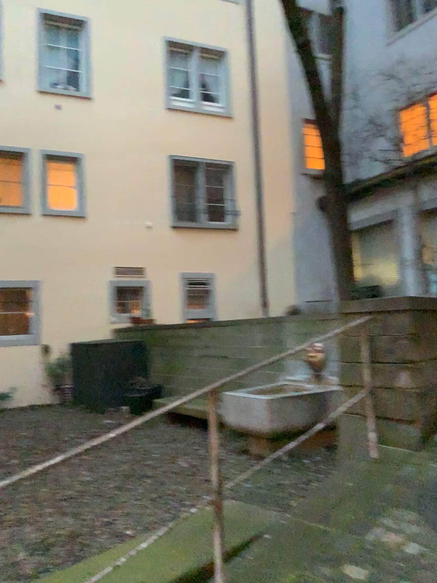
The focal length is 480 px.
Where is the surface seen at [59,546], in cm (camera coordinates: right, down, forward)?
(-103, 170, 315)

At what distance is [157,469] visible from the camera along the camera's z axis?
4527 millimetres

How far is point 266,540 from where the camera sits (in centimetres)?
219

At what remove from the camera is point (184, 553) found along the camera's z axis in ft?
7.72

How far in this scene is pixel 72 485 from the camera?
4.23 meters

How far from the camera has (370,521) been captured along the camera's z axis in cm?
212

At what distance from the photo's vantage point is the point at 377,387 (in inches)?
117

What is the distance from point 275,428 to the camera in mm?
4574

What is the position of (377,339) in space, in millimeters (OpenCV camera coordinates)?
(1000, 338, 3014)

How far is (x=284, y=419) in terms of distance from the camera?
4.55m

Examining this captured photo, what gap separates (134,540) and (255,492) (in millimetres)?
1111

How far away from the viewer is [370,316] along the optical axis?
9.96 ft

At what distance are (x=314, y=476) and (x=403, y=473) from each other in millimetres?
1462

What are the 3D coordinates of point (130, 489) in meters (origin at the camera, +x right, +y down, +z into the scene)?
(-0.73, 1.71, 4.04)
